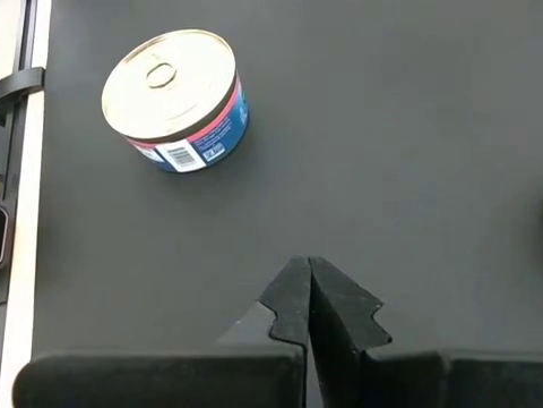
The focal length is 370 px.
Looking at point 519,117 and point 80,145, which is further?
point 80,145

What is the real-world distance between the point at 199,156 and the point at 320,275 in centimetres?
15.7

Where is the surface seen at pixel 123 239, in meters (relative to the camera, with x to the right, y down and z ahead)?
(-0.093, 0.022, 0.231)

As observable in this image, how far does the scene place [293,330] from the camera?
0.206 feet

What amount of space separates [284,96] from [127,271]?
0.503ft

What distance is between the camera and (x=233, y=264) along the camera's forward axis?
0.21m

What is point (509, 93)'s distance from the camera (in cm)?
21.8

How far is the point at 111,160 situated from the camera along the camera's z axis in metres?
0.26

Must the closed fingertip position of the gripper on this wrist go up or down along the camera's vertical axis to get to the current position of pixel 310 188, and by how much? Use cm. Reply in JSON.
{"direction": "up", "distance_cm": 2.8}

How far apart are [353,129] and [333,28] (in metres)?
0.10

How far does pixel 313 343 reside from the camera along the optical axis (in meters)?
0.09

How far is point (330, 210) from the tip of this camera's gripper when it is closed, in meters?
0.10

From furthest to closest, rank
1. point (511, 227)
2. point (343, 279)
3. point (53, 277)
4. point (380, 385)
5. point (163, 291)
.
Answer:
point (53, 277) > point (163, 291) > point (511, 227) > point (343, 279) > point (380, 385)

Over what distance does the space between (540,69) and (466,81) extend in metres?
0.04

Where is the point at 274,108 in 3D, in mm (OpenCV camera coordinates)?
(2, -66, 252)

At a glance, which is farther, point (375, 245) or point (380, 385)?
point (375, 245)

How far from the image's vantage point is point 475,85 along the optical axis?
0.23 metres

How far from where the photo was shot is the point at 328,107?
0.24 metres

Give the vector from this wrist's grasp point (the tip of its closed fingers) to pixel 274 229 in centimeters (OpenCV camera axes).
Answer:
(-1.0, -0.4, 10.3)

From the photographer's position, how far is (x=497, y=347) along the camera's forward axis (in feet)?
0.53

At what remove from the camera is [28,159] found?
0.28 metres

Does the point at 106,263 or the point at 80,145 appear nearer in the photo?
the point at 106,263

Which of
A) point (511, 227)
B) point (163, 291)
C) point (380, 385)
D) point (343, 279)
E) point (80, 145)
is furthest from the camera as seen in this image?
point (80, 145)

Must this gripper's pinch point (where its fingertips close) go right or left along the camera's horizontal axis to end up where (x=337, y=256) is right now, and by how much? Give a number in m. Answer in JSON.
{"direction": "right", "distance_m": 0.024}

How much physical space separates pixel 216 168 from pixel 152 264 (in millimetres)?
72

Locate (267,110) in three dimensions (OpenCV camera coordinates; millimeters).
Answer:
(-3, -64, 252)

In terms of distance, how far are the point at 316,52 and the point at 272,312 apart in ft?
0.79
